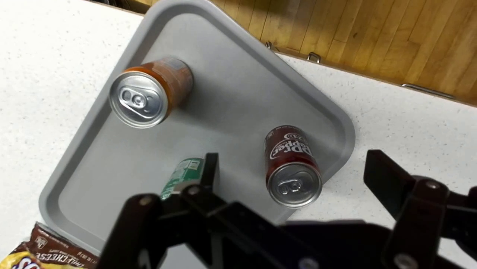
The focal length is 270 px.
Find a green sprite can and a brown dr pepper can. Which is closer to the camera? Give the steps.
Green sprite can: pixel (184, 173), depth ≈ 33.6 cm
Brown dr pepper can: pixel (288, 149), depth ≈ 28.5 cm
Compare the depths: 28.5 < 33.6
Closer: brown dr pepper can
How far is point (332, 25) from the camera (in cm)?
111.7
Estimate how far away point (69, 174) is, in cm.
39.9
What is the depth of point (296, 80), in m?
0.33
